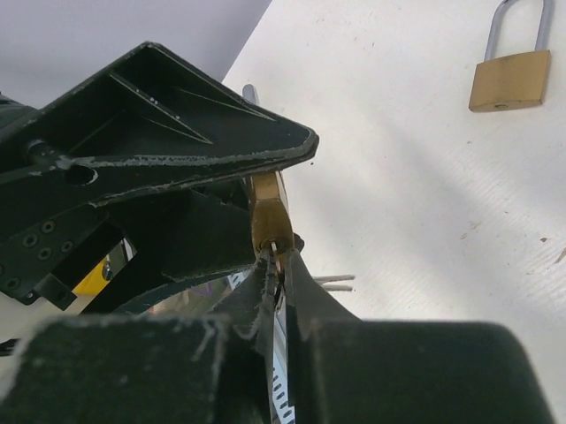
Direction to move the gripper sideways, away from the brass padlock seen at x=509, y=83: left.
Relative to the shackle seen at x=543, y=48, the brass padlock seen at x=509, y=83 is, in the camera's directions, 2.9 centimeters left, 3.0 centimeters down and 0.1 centimeters forward.
